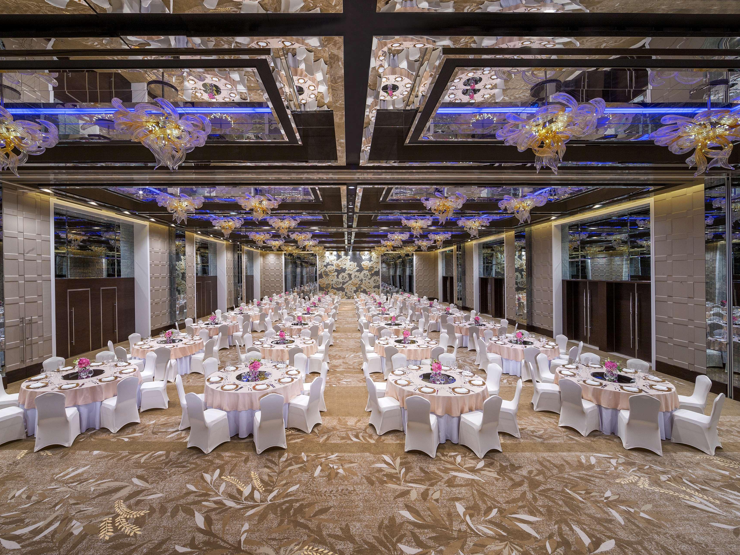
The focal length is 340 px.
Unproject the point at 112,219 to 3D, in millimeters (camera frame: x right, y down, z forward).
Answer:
(-9161, -2064, 11567)

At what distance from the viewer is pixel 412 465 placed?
4576 millimetres

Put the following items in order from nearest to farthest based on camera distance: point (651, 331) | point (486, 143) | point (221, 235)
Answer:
point (486, 143)
point (651, 331)
point (221, 235)

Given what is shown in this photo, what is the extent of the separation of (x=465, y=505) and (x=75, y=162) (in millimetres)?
8264

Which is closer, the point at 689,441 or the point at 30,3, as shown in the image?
the point at 30,3

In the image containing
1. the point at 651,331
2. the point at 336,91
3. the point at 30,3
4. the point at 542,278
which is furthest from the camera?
the point at 542,278

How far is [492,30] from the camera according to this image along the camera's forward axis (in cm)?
291

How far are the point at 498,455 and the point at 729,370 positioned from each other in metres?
6.09

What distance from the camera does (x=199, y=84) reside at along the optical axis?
14.8 ft

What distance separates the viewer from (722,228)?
24.2ft

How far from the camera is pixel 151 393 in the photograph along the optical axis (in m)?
6.18

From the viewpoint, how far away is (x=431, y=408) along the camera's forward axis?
513cm

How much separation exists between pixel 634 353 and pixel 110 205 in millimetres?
16132

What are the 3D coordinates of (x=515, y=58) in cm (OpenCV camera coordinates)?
(147, -223, 351)

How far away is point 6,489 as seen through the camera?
386 cm

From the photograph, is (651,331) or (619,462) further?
(651,331)

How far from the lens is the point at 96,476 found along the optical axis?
415cm

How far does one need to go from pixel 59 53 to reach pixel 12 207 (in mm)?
6768

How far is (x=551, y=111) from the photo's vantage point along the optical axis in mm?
4044

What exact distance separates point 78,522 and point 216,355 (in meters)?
5.35

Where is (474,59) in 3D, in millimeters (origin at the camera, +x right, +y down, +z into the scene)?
(1068, -2265, 3548)

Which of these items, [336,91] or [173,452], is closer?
[336,91]

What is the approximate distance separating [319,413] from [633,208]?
34.3 ft
